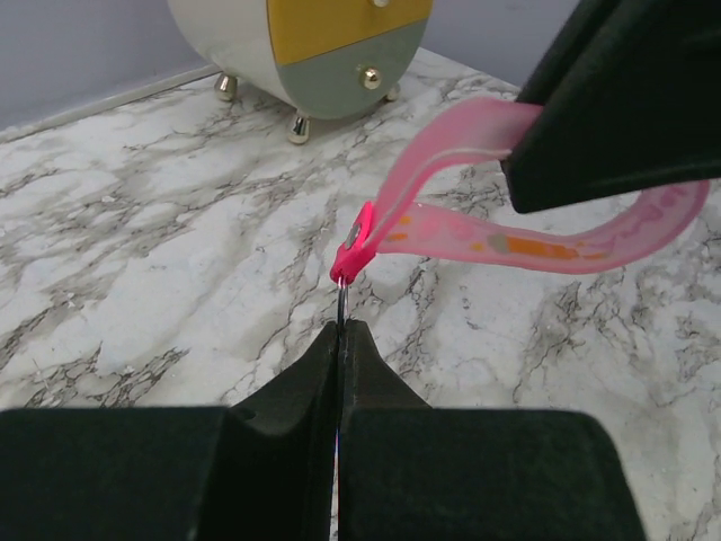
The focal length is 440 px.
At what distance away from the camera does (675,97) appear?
0.245 ft

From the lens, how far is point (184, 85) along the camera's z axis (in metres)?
0.539

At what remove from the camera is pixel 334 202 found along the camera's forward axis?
1.340ft

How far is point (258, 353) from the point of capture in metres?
0.295

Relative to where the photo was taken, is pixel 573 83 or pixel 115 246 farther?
pixel 115 246

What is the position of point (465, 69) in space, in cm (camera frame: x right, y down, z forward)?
(14.7, -30.0, 63.6)

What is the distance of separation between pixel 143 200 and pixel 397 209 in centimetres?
35.3

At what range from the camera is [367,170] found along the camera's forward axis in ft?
1.465

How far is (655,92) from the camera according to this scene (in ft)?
0.246

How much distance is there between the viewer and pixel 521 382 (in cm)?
29.7

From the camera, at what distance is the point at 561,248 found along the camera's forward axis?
0.387 feet

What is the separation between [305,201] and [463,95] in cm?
30.4

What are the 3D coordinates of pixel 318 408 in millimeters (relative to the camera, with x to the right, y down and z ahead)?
(-8, 23, 78)

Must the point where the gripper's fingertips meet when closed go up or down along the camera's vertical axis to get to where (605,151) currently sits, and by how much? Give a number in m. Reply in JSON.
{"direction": "up", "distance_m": 0.042}

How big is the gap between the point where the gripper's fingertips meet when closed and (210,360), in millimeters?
173

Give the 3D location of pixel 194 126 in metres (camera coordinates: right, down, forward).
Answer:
(-0.185, -0.162, 0.477)

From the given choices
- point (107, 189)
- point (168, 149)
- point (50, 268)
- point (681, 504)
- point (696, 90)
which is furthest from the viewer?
point (168, 149)

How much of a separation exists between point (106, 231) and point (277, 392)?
34.2cm

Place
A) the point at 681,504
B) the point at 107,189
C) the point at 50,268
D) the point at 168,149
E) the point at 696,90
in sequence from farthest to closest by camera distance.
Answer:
1. the point at 168,149
2. the point at 107,189
3. the point at 50,268
4. the point at 681,504
5. the point at 696,90

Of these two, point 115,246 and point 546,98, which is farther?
point 115,246

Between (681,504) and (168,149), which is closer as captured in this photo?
(681,504)

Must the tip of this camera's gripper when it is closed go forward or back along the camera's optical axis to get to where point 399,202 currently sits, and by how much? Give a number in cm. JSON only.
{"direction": "back", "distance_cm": 4.4}

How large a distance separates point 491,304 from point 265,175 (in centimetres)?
24.4

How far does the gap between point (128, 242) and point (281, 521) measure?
1.164 feet

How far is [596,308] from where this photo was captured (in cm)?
34.6

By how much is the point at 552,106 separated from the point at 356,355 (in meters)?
0.068

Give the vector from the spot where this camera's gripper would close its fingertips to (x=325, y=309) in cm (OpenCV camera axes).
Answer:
(-2.2, 0.6, 17.6)
